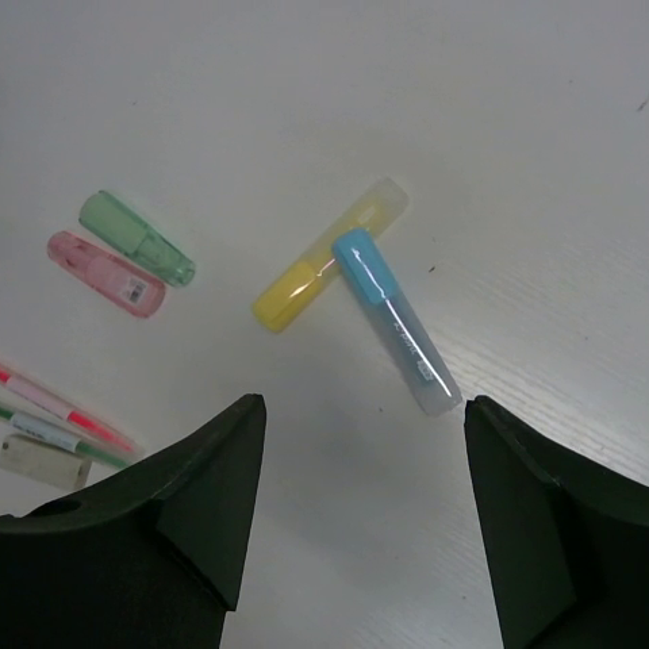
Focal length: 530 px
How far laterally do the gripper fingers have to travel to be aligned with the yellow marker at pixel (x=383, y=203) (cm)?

1.1 cm to the right

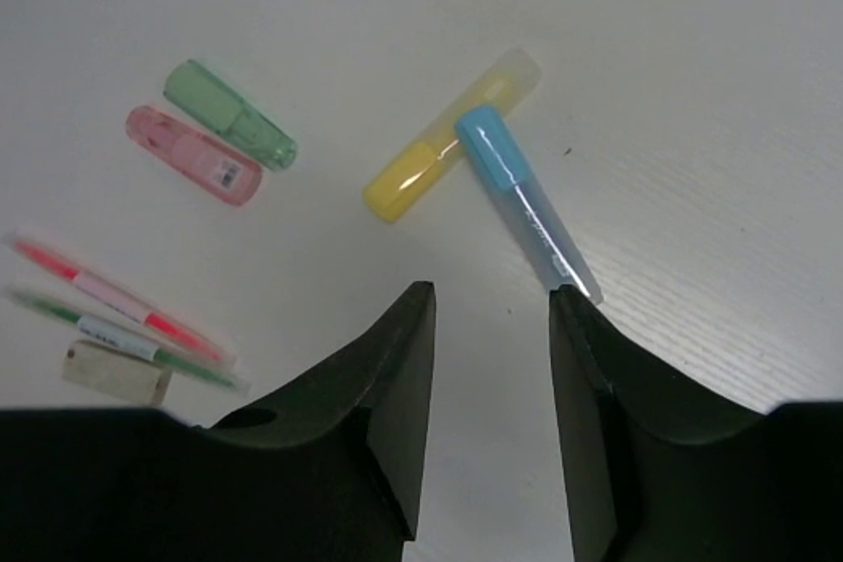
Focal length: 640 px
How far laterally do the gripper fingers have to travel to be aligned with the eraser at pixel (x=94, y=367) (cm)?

21.5 cm to the left

